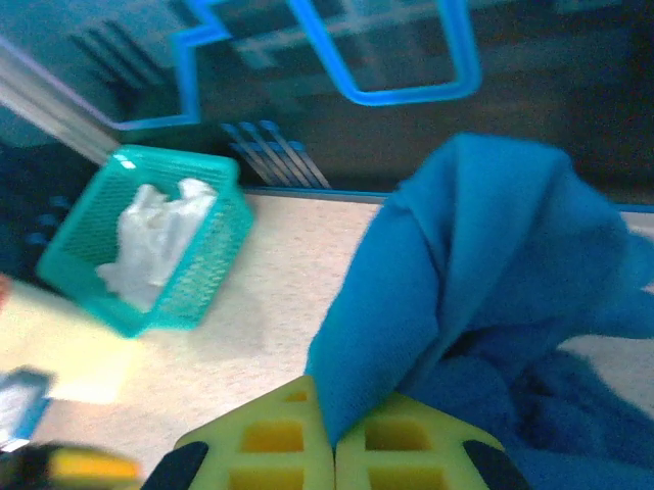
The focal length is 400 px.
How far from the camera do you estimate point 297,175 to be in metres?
0.583

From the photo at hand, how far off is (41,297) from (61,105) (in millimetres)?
341

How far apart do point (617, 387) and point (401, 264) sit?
1.120ft

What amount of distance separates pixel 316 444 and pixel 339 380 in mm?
12

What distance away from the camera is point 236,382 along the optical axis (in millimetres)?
498

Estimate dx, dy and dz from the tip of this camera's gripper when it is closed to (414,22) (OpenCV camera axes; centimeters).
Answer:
(6.2, -20.3, 20.2)

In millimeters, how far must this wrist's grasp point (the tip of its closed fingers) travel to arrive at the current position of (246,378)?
432

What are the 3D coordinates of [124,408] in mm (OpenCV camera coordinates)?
(-295, 230, 571)

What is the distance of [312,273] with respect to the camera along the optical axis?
51.7cm

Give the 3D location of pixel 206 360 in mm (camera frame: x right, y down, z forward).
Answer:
(-164, 150, 537)

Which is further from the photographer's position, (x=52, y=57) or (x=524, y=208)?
(x=52, y=57)

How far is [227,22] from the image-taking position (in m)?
0.363

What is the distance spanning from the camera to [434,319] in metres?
0.078

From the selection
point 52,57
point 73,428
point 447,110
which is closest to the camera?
point 447,110

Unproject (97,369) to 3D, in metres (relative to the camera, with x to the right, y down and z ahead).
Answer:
(-0.330, 0.171, 0.566)

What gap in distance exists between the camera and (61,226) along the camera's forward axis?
2.313 feet

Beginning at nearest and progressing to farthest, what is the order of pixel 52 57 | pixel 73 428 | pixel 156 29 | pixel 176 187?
pixel 156 29, pixel 52 57, pixel 73 428, pixel 176 187

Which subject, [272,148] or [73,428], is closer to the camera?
[272,148]

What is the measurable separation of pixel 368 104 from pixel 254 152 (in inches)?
8.93

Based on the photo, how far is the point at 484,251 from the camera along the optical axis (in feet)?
0.272

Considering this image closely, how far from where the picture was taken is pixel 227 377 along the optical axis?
0.508 metres

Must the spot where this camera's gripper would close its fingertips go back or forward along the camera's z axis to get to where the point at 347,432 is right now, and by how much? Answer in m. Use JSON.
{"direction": "back", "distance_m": 0.027}

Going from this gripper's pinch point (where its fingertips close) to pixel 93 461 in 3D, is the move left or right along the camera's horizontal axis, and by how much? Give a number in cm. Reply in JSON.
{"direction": "left", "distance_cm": 17.9}

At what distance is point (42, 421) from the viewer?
65.0 cm

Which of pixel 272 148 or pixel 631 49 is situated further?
pixel 272 148

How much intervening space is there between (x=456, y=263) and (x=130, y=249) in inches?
28.22

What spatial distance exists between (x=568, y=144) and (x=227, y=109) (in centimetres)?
37.5
